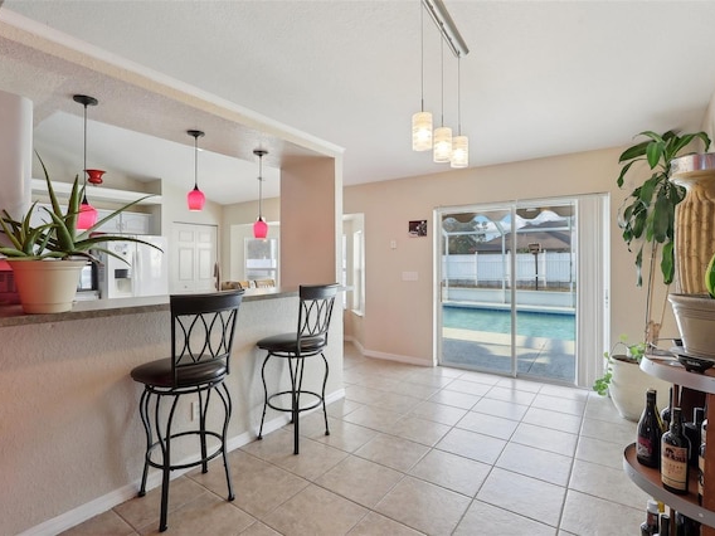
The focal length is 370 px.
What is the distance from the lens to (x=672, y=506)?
3.21ft

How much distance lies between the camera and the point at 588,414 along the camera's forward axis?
125 inches

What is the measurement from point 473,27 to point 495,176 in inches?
101

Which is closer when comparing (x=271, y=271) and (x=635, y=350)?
(x=635, y=350)

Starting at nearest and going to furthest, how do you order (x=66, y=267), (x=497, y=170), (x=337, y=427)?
(x=66, y=267) → (x=337, y=427) → (x=497, y=170)

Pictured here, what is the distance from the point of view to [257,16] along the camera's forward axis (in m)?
1.73

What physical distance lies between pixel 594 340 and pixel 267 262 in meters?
5.70

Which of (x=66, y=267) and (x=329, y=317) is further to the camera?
(x=329, y=317)

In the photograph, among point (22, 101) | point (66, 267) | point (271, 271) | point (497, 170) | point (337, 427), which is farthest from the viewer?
point (271, 271)

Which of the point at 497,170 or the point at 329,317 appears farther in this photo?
the point at 497,170

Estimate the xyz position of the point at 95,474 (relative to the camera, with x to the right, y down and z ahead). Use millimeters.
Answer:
(-1361, 1072, 1846)

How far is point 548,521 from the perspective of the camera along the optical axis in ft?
6.05

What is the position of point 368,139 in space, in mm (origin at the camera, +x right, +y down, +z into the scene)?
(93, -1190, 3372)

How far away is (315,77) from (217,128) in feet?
2.76

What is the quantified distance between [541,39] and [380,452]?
8.65ft

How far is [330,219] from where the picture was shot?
3452mm

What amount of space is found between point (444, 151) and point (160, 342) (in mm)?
1989

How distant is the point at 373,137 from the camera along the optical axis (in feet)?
11.0

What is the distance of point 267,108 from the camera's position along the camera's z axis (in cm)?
267

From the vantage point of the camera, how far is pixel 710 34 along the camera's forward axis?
1.90 m

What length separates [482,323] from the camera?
762 centimetres

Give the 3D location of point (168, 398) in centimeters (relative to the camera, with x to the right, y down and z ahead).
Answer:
(-114, 79, 216)

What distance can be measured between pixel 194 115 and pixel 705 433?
9.12 feet
